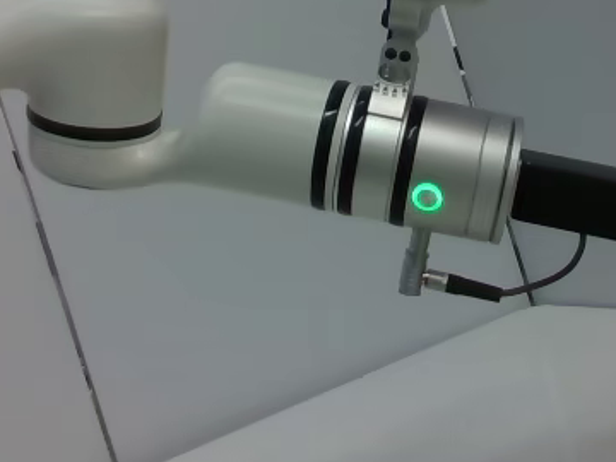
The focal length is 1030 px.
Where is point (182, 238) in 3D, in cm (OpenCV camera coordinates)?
(-10.4, 0.6, 86.7)

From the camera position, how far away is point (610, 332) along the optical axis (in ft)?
2.608

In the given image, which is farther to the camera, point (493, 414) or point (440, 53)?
point (440, 53)

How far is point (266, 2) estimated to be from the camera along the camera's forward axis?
2.936 ft

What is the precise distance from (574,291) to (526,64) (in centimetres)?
20.7

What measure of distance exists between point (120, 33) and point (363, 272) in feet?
1.752

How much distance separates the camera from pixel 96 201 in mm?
846

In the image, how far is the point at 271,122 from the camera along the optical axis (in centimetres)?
41.7

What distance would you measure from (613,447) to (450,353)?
12.51 inches

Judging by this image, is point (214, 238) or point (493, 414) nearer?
point (493, 414)

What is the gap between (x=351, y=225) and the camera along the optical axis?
915 millimetres

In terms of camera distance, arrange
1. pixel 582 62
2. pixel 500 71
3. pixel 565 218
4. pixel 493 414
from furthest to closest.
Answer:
1. pixel 500 71
2. pixel 582 62
3. pixel 493 414
4. pixel 565 218

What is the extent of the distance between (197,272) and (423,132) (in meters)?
0.487

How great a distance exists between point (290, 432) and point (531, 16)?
38.4 cm

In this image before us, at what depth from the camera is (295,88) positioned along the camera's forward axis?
1.392 ft

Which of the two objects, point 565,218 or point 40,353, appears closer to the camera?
point 565,218

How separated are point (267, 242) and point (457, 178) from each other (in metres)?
0.492

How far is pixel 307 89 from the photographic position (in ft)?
1.389

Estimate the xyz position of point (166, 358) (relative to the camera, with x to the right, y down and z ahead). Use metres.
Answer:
(-0.114, 0.103, 0.862)

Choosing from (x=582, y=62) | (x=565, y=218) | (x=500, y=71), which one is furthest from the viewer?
(x=500, y=71)

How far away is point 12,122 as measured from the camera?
2.723 feet

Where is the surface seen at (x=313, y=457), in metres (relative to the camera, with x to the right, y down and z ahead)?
(0.005, 0.154, 0.722)

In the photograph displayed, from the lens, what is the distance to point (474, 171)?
407 mm
